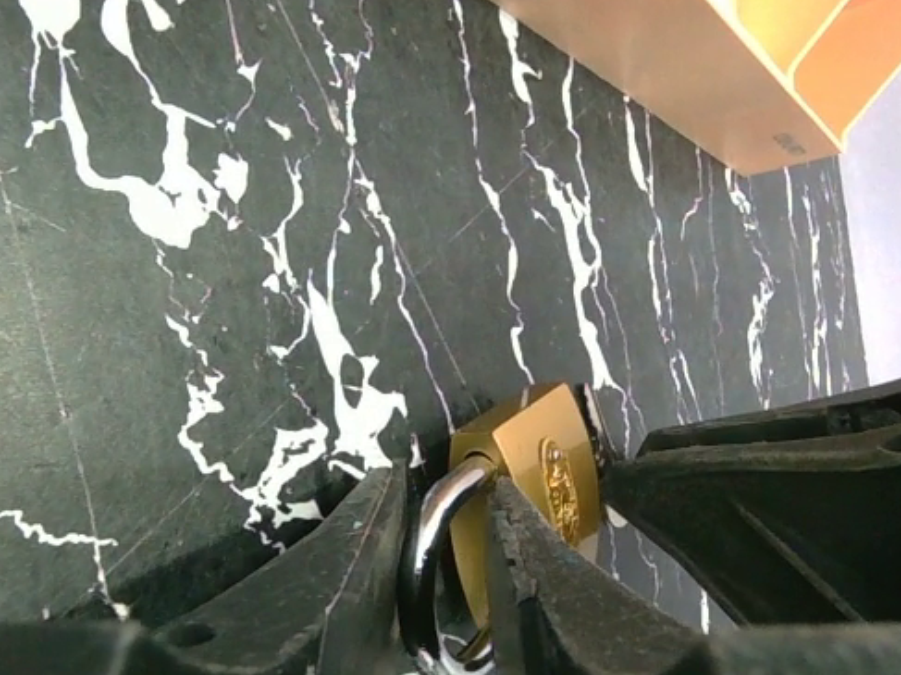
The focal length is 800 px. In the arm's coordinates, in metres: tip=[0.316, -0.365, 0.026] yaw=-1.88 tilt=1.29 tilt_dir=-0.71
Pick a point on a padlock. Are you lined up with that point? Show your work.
Padlock: at (533, 441)
Going straight down, the gripper lands at: (439, 492)
Error right in the picture ≈ 0.021 m
Error up in the picture ≈ 0.012 m
Picture right, in the arm's axes = (cos(yaw), sin(yaw)) = (cos(-1.88), sin(-1.88)) = (-0.304, -0.953)
Picture up, in the arm's axes = (-sin(yaw), cos(yaw)) = (0.953, -0.304)
Move = error right × picture right + error up × picture up = 0.021 × (-0.304, -0.953) + 0.012 × (0.953, -0.304) = (0.005, -0.024) m
Goal = tip + move = (0.316, -0.365) + (0.005, -0.024) = (0.321, -0.389) m
Length of the move = √(0.005² + (-0.024)²) = 0.025 m
Lined up (within 0.02 m)? 0.025 ≥ 0.02, so no
